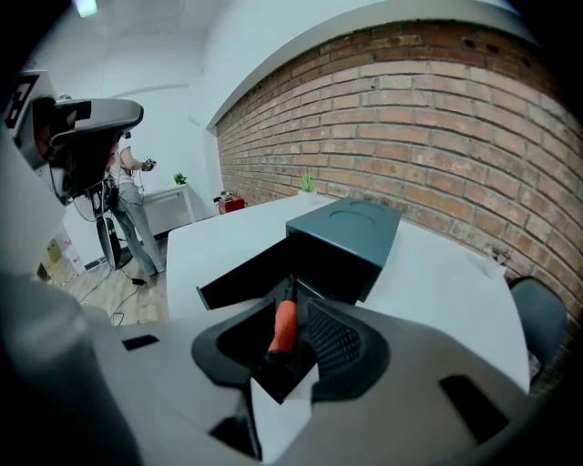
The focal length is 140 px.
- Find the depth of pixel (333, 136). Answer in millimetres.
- 466 mm.
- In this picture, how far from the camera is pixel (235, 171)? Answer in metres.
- 1.326 m.
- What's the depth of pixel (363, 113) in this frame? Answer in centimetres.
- 34.9 cm.
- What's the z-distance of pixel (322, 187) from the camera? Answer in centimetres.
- 59.6 cm.
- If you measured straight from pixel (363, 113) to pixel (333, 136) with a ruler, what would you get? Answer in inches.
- 5.7 in.
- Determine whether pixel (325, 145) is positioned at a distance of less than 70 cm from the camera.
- Yes.
